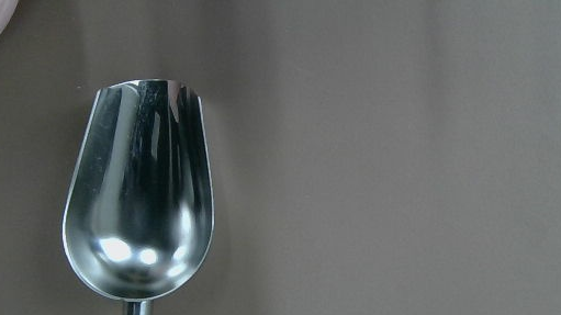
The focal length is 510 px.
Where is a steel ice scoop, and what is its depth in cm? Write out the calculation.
Pixel: (139, 213)
Opposite edges: (63, 243), (192, 275)
Size in pixels = sqrt((192 - 63)^2 + (275 - 243)^2) = 133 px
True size: about 8.5 cm
Depth = focal length * true size / size in pixels = 510 * 8.5 / 133 = 32.6 cm
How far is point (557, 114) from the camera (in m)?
0.34
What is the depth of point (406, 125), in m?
0.35
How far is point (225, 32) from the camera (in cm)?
34.8
